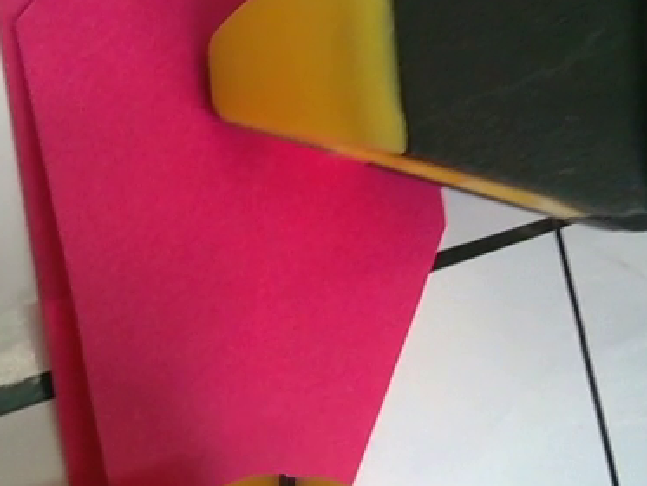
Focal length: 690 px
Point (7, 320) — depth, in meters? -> I'd estimate 0.093 meters.
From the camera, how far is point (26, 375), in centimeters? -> 9.3 centimeters, roughly.
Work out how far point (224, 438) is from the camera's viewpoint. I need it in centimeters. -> Depth: 11.3 centimeters.
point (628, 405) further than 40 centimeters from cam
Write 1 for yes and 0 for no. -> 0
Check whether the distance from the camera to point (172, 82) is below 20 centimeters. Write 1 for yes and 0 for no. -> 1
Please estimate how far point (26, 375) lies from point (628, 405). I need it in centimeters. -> ~17.6 centimeters
